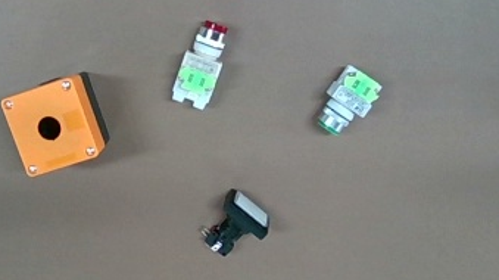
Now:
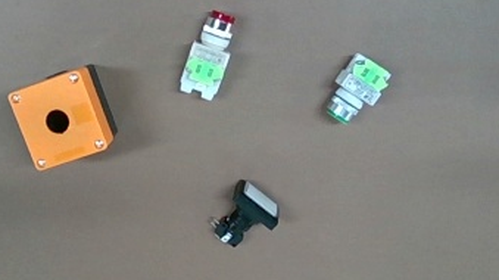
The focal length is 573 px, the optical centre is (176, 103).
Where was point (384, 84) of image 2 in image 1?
[375, 96]
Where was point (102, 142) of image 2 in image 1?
[93, 149]
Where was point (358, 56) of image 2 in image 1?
[349, 68]
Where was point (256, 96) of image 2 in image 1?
[248, 106]
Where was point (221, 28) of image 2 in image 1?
[214, 38]
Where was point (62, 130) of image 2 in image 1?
[54, 137]
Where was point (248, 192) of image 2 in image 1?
[238, 201]
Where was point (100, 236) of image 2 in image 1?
[91, 243]
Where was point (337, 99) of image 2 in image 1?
[328, 110]
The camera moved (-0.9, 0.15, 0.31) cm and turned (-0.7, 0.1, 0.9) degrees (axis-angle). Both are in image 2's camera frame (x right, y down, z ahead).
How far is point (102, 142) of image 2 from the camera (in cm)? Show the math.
In image 1: (93, 149)
Lens distortion: small
Corrected for the turn = (93, 149) rotated by (0.7, -0.1, -0.9) degrees = (93, 143)
Shift in x = 93 − 102 = -9 px, too small to triangulate
Estimated depth ≈ 51.7 cm
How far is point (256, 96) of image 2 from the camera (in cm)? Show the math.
In image 1: (248, 106)
Lens distortion: small
Corrected for the turn = (248, 106) rotated by (0.7, -0.1, -0.9) degrees = (247, 98)
Shift in x = 247 − 256 = -9 px, too small to triangulate
Estimated depth ≈ 56.6 cm
